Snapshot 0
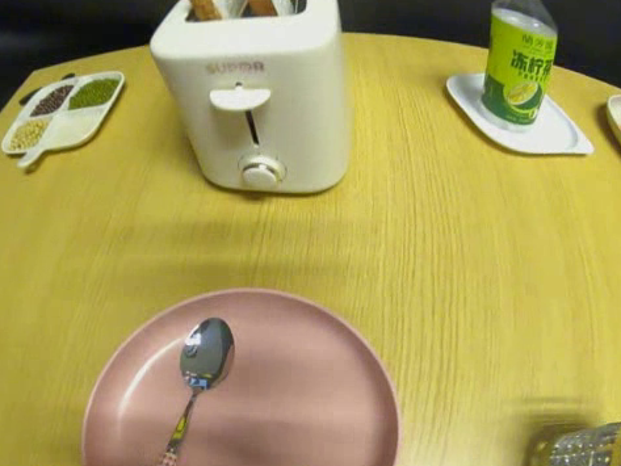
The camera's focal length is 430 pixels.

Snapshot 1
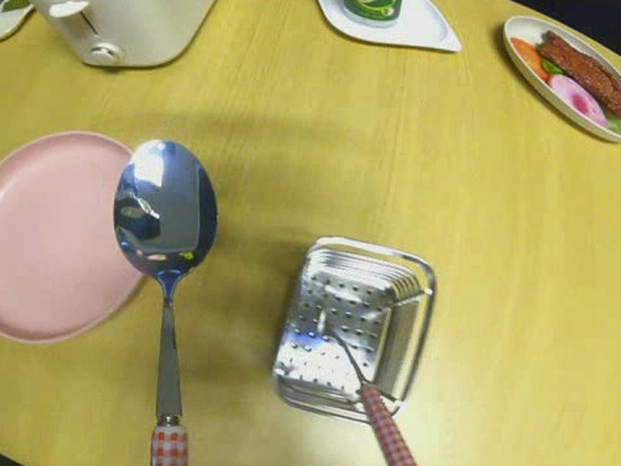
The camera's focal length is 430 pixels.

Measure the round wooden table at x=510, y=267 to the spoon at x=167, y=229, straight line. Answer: 0.280 m.
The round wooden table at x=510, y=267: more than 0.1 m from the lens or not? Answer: Yes.
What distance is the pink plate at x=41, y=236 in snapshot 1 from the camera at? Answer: 0.326 m.
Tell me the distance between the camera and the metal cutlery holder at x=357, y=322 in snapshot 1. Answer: 0.291 m.
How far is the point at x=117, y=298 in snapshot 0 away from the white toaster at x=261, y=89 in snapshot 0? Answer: 0.211 m.
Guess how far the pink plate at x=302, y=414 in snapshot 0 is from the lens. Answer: 0.247 m.
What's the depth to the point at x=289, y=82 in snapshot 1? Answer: 0.392 m.
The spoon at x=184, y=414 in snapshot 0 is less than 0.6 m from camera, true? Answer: Yes.
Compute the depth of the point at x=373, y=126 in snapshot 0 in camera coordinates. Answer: 0.422 m.
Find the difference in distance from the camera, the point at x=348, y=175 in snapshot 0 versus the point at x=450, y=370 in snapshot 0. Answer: 0.114 m.
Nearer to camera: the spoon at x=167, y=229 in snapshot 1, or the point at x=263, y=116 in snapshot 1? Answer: The spoon at x=167, y=229 in snapshot 1.
